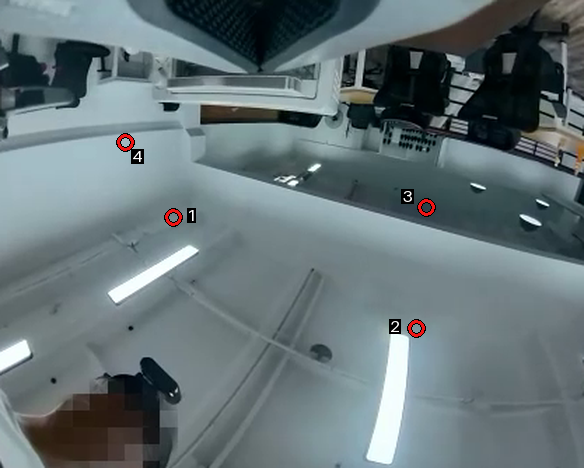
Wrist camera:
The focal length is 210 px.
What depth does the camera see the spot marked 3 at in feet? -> 13.6
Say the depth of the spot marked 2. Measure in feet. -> 9.1
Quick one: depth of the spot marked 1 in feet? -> 12.3
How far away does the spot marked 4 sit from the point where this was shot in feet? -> 7.8
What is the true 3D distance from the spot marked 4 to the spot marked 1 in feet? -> 5.7
